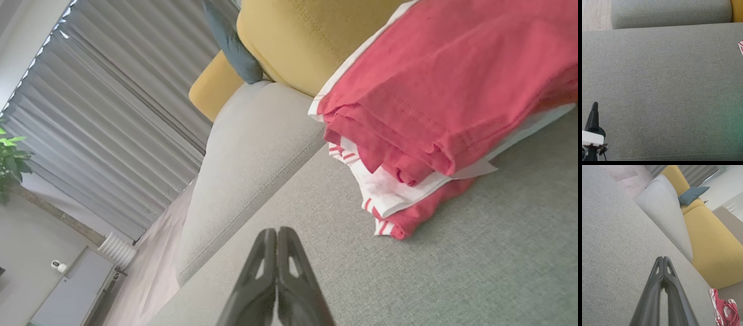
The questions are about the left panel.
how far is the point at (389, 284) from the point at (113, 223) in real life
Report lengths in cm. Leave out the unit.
446.3
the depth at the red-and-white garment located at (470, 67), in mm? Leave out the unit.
194
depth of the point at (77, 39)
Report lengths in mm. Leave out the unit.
3361
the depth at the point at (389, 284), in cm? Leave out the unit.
19.5
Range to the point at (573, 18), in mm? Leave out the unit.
189
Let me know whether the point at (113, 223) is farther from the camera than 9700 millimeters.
no
